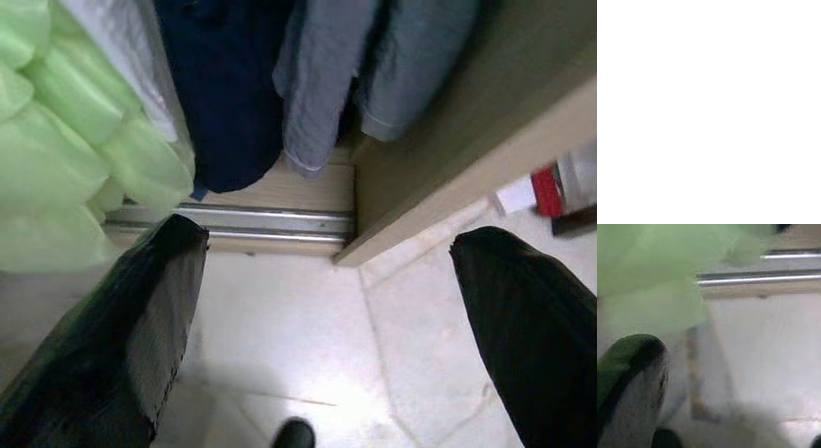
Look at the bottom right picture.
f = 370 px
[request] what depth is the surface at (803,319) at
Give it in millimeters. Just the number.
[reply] 708
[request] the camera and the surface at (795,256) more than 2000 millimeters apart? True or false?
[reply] False
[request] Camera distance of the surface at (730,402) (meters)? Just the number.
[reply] 0.683
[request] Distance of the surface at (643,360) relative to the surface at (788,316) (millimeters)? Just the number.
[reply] 645
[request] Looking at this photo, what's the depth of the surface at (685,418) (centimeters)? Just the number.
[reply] 67.4
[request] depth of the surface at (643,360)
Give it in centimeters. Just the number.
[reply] 8.5
